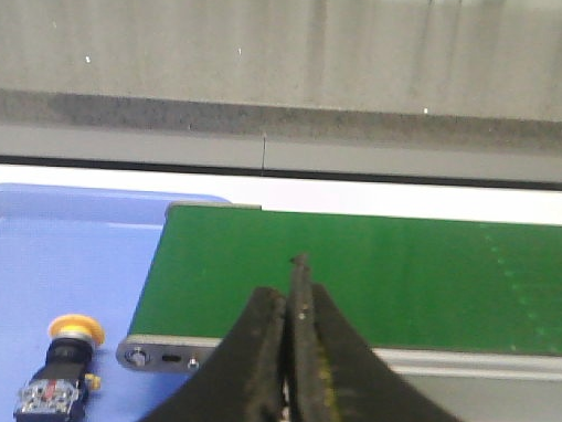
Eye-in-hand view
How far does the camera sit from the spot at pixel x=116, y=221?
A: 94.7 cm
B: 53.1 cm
B
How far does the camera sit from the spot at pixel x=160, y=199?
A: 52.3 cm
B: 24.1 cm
A
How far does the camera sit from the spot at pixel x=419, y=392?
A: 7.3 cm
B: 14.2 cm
A
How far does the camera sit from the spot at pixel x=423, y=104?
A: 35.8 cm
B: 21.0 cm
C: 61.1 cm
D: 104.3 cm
C
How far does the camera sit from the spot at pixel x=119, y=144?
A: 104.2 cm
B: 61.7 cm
B
